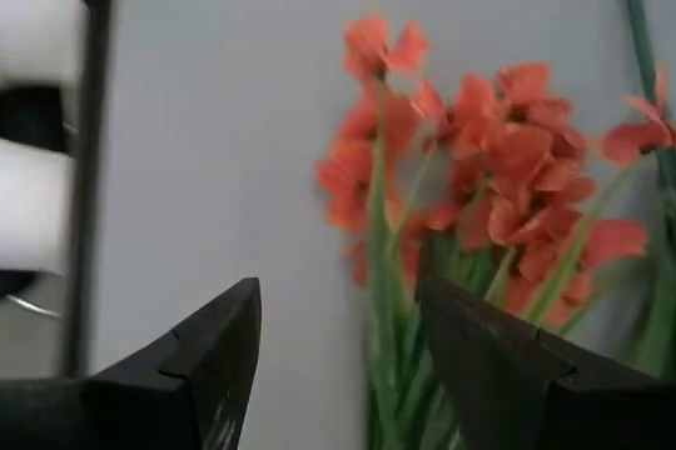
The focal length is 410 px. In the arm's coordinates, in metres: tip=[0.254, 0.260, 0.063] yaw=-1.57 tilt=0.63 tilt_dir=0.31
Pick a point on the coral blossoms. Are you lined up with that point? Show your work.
Coral blossoms: pixel (468, 175)
Where the gripper would land if lowered straight down: (361, 306)
Error right in the picture ≈ 0.043 m
Error up in the picture ≈ 0.049 m
Picture right, in the arm's axes = (cos(yaw), sin(yaw)) = (cos(-1.57), sin(-1.57)) = (0.001, -1.000)
Picture up, in the arm's axes = (-sin(yaw), cos(yaw)) = (1.000, 0.001)
Move = error right × picture right + error up × picture up = 0.043 × (0.001, -1.000) + 0.049 × (1.000, 0.001) = (0.049, -0.043) m
Target = tip + move = (0.254, 0.260) + (0.049, -0.043) = (0.303, 0.217) m
Distance to move = √(0.049² + (-0.043)²) = 0.065 m
Lined up (within 0.02 m)? 0.065 ≥ 0.02, so no
